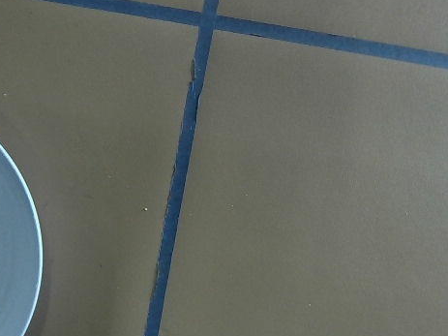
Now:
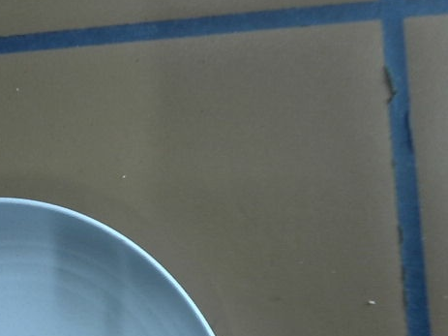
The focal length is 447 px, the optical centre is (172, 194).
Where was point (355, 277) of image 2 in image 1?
[141, 192]
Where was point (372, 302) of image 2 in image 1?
[146, 209]
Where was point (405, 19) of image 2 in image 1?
[215, 30]
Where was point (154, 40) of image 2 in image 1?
[45, 0]
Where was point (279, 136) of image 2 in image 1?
[114, 90]
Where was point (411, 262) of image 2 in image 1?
[177, 190]
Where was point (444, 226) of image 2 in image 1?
[202, 172]
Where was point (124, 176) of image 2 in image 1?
[5, 94]
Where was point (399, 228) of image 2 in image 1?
[175, 167]
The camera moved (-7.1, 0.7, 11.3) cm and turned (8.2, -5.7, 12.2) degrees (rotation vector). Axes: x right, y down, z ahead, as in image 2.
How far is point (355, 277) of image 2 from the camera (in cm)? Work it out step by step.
Match in image 1: (141, 192)
Lens distortion: small
Without the rotation = (141, 192) rotated by (-8.2, 5.7, -12.2) degrees = (192, 258)
Shift in x = 192 - 355 = -163 px
Pixels from centre = 192 - 172 = 20 px
Depth = (focal length * move right - pixels from centre * move ahead) / shift = (447 * (-7.1) - 20 * 11.3) / (-163) = (-3173.7 - 226) / (-163) = -3399.7 / (-163) = 20.9 cm
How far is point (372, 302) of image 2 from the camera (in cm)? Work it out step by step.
Match in image 1: (146, 209)
Lens distortion: small
Without the rotation = (146, 209) rotated by (-8.2, 5.7, -12.2) degrees = (201, 274)
Shift in x = 201 - 372 = -171 px
Pixels from centre = 201 - 172 = 29 px
Depth = (focal length * move right - pixels from centre * move ahead) / shift = (447 * (-7.1) - 29 * 11.3) / (-171) = (-3173.7 - 327.7) / (-171) = -3501.4 / (-171) = 20.5 cm
